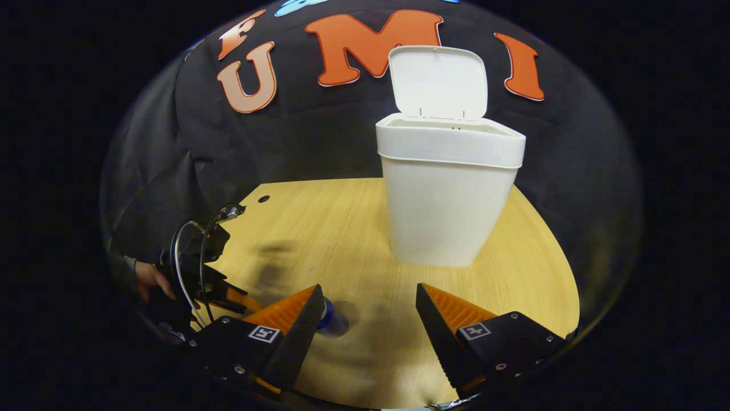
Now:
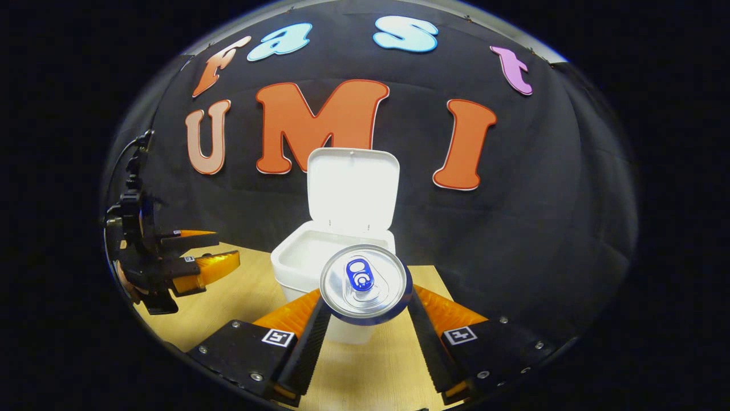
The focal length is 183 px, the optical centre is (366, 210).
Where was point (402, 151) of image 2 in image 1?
hidden
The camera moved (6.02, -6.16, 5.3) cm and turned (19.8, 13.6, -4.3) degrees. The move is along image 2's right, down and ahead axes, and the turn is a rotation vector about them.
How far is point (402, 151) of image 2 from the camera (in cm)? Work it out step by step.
Same point in image 1: hidden, so can't triangulate
Depth by eye ≈ 44.9 cm
